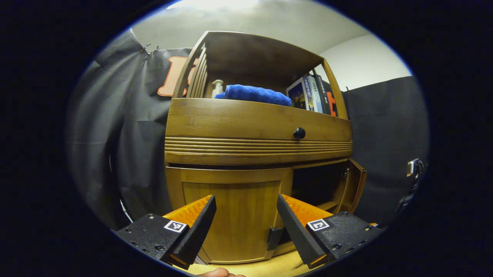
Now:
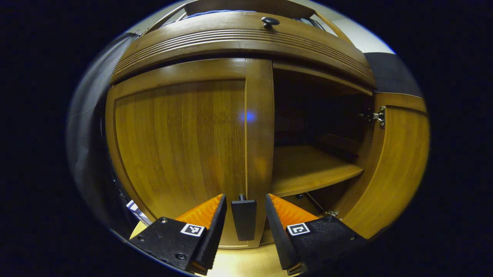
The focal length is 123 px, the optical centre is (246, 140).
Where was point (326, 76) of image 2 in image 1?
[318, 165]
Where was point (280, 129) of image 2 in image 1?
hidden
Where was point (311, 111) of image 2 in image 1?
hidden
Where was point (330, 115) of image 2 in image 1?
[315, 169]
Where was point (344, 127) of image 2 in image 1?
[324, 178]
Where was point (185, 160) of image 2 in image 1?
[247, 217]
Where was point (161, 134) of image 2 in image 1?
[234, 206]
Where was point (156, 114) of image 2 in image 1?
[232, 196]
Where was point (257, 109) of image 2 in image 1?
[285, 192]
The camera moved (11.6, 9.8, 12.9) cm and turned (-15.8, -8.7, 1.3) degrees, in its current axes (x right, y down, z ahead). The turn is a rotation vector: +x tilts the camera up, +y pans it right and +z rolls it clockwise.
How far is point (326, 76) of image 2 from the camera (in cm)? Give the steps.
Match in image 1: (318, 165)
Lens distortion: too large to triangulate
Depth ≈ 12.5 cm
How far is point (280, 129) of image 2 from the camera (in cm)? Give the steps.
Match in image 1: hidden, so can't triangulate
Depth ≈ 42.7 cm
